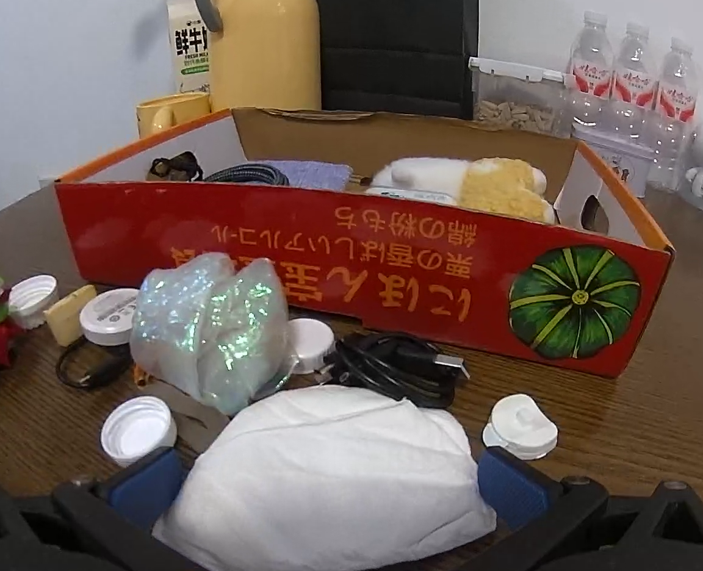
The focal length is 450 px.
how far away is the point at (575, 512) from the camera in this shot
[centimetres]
The camera is 7.0 centimetres from the point at (575, 512).
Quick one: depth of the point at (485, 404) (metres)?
0.179 metres, roughly.
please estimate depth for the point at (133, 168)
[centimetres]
I'd estimate 29.3 centimetres.
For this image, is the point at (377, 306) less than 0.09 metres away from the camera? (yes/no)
no
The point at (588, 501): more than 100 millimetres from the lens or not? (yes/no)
no
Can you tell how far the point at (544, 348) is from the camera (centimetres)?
Depth: 19.4 centimetres.
